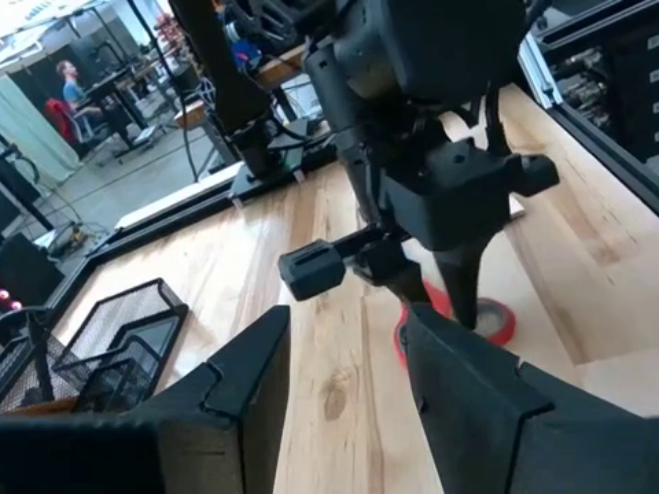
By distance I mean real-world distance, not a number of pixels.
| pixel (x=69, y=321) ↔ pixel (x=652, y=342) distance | 0.71 metres. |
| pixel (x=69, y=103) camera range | 4.65 metres. |
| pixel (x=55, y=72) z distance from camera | 4.61 metres. |
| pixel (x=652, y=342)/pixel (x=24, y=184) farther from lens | Pixel (x=24, y=184). |
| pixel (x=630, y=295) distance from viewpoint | 0.29 metres. |
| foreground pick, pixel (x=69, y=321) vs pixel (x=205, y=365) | Pixel (x=205, y=365). |
